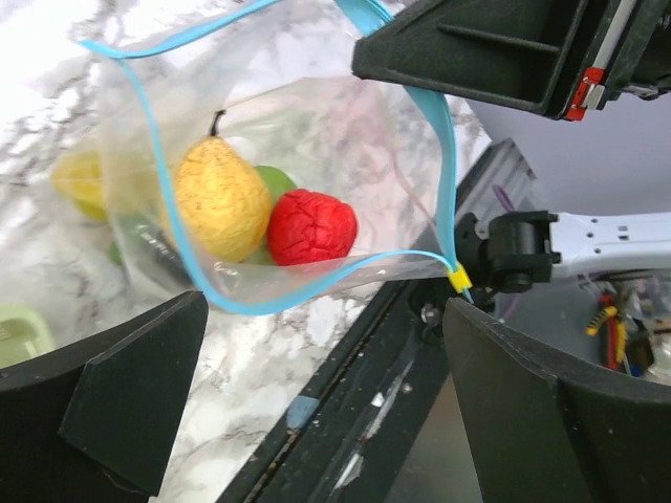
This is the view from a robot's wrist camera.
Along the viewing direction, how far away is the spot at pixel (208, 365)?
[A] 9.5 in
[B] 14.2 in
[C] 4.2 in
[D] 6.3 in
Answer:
B
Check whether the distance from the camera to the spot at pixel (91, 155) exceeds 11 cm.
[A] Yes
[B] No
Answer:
A
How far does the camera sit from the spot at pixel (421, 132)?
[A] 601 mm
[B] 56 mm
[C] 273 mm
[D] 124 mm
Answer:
A
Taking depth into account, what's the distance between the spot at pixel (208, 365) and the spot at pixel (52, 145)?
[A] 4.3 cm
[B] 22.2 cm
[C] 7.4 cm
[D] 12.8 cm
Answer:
B
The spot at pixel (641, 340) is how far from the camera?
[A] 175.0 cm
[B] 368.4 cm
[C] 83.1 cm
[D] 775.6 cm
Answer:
C
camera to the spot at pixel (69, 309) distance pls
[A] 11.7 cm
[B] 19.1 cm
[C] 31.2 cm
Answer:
C
